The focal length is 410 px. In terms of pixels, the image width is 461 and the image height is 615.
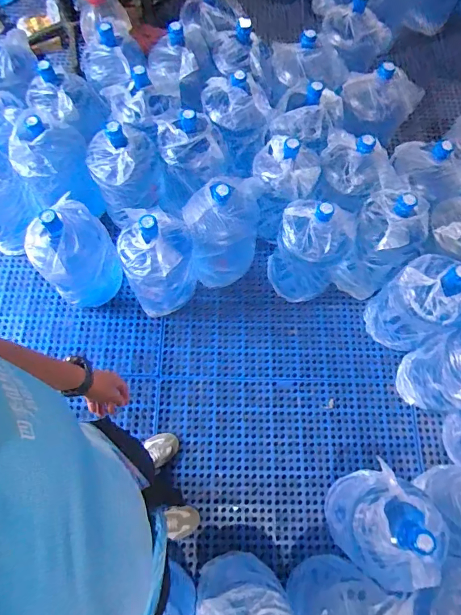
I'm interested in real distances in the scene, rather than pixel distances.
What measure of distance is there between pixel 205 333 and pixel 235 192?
60.2 centimetres

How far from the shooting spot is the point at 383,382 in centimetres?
162.4

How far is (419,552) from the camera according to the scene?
1043 mm

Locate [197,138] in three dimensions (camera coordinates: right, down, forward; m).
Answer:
(-0.122, -0.631, 1.522)

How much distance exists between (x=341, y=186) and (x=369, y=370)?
2.407ft

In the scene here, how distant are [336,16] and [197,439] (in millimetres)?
1916

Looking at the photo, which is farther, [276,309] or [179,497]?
[276,309]

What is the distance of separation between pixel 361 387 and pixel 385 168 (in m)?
0.834

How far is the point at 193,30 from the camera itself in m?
1.740

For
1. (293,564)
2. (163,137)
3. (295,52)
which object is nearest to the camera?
(293,564)

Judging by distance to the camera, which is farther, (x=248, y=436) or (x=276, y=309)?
(x=276, y=309)

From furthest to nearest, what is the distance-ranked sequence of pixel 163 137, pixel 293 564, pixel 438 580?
pixel 163 137 → pixel 293 564 → pixel 438 580

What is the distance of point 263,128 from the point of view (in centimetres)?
162.2

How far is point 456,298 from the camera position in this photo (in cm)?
129.1

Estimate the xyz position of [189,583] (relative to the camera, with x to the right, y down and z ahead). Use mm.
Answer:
(-137, 917, 1350)

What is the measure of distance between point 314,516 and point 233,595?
490mm

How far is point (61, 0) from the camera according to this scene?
2.207m

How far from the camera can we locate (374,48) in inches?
71.86

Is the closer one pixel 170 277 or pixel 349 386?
pixel 170 277

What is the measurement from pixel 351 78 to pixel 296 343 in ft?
3.554

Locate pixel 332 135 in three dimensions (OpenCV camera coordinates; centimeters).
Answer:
(39.3, -65.9, 155.7)

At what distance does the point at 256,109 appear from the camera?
5.039ft

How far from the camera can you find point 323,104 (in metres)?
1.554
